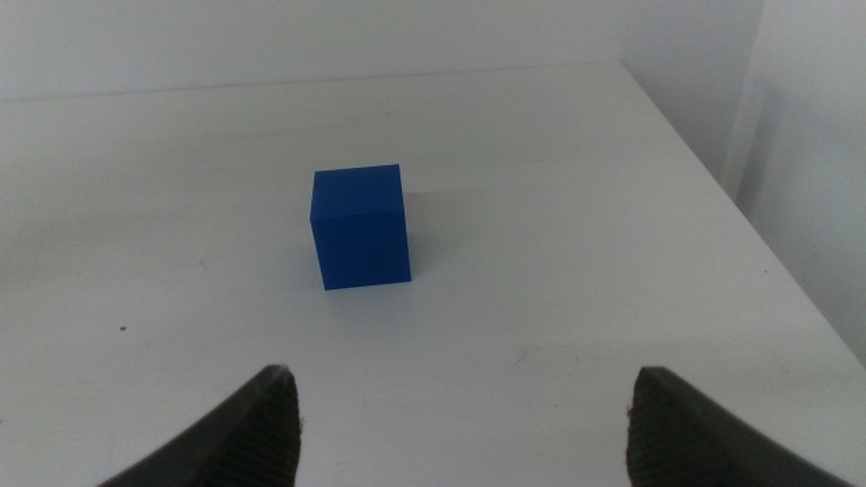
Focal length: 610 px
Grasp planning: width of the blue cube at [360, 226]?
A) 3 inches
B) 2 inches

B) 2 inches

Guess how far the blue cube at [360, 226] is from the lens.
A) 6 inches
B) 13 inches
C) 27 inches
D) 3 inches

B) 13 inches

